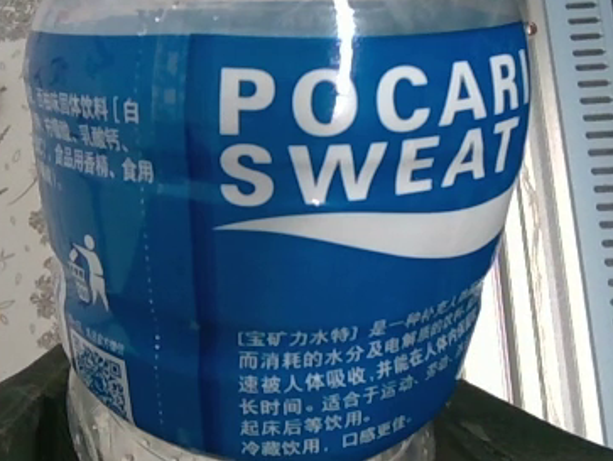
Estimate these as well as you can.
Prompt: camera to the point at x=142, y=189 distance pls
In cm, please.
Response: The camera is separated from the point at x=142, y=189 by 6.4 centimetres.

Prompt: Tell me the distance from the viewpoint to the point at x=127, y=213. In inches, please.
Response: The z-distance from the camera to the point at x=127, y=213 is 2.6 inches.

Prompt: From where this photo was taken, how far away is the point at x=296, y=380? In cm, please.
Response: The point at x=296, y=380 sits 7.0 centimetres from the camera.

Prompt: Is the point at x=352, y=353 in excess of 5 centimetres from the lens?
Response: yes

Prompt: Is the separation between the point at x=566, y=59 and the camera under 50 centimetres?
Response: yes

